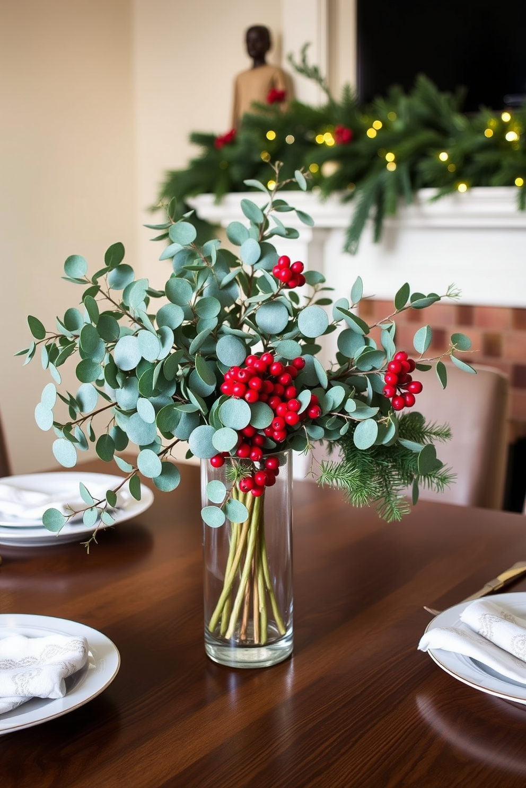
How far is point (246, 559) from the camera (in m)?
0.79
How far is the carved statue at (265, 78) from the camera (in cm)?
299.4
